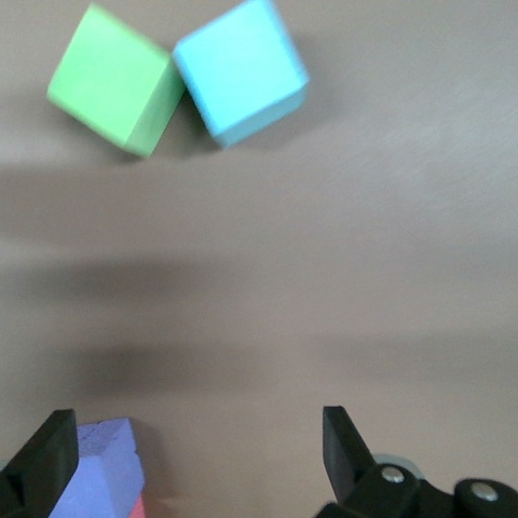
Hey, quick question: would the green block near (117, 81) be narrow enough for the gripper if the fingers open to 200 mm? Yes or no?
Yes
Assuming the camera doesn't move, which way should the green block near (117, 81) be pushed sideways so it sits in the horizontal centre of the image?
Right
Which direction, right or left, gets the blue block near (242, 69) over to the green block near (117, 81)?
Left
